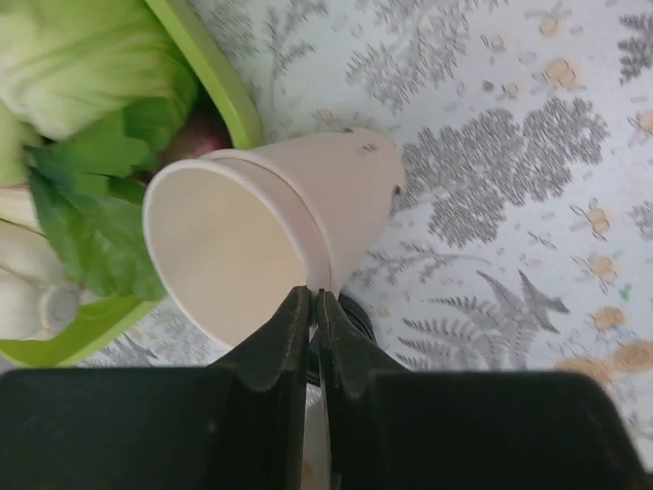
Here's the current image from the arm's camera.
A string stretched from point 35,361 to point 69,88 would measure 29.3 cm.
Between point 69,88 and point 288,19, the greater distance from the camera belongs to point 288,19.
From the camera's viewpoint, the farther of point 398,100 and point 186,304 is point 398,100.
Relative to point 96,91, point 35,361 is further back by 17.3 cm.
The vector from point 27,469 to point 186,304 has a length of 16.3 cm.
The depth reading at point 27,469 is 2.8 cm.
